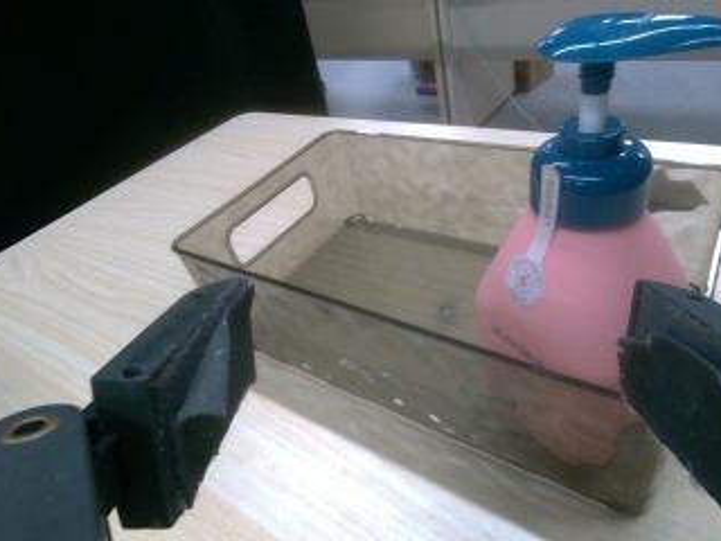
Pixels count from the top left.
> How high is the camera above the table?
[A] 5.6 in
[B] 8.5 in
B
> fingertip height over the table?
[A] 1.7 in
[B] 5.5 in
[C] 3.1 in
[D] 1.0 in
B
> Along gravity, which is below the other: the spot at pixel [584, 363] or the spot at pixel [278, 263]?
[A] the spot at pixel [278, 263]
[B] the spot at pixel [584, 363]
A
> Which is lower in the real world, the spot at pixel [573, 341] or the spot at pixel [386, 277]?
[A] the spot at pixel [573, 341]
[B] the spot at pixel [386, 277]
B
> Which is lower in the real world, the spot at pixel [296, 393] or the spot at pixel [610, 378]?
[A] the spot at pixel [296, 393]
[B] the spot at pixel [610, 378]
A
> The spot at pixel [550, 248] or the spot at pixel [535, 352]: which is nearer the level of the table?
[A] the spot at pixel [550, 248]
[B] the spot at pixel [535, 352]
B
